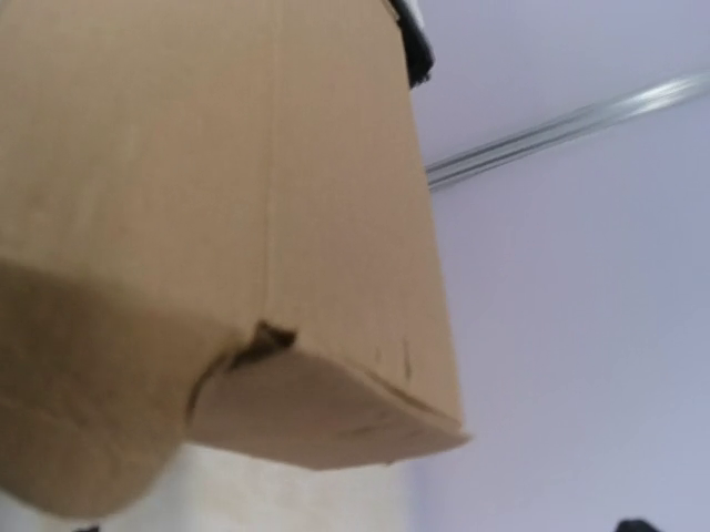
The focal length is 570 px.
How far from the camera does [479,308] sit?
0.801 metres

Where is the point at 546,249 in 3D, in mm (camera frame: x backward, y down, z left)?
(-793, -24, -285)

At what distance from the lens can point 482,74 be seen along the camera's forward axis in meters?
0.789

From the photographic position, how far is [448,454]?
71.7 cm

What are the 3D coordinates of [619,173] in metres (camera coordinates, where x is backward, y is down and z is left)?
(-0.794, -0.139, -0.405)

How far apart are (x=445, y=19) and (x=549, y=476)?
59.9 cm

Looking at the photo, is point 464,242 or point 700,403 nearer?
point 700,403

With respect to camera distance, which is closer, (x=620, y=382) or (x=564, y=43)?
(x=620, y=382)

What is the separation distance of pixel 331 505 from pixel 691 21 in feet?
2.628

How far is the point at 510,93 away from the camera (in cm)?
82.1

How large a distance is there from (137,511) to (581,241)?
0.681 m

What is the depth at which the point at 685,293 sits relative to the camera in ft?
2.191

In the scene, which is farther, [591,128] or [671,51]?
[591,128]

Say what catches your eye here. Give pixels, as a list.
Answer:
- box (222,200)

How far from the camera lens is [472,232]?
870 millimetres

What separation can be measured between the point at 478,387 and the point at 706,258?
0.351 m

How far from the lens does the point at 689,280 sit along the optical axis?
2.204ft

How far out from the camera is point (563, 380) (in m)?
0.694
